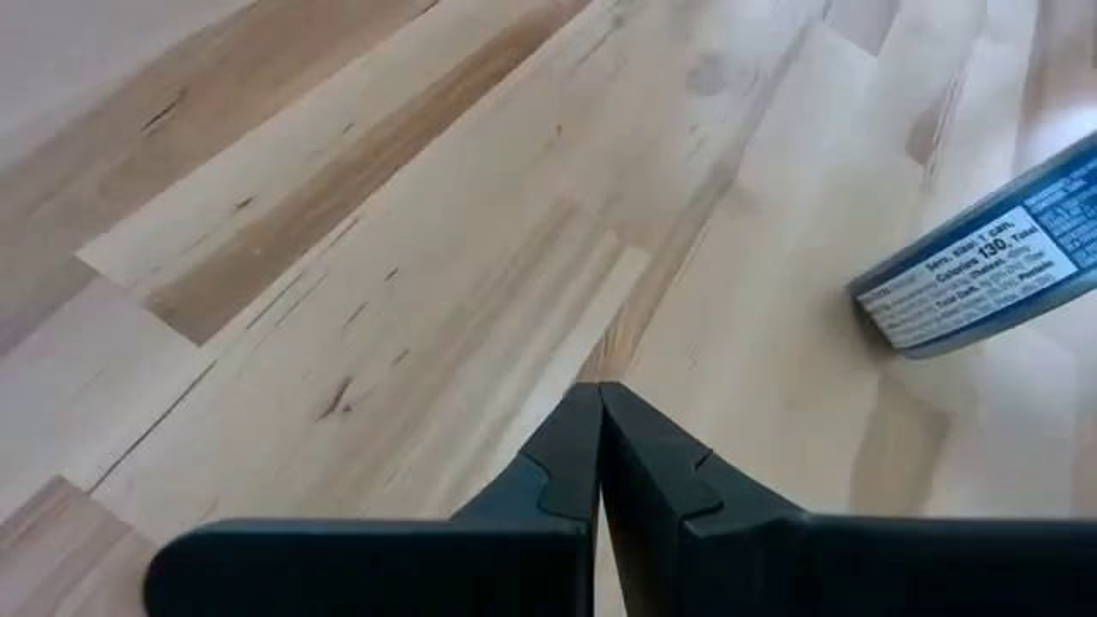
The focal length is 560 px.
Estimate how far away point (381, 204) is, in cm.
18.1
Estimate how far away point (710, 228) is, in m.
0.214
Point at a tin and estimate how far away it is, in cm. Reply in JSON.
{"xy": [1005, 257], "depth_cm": 15.5}
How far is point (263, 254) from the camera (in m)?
0.164
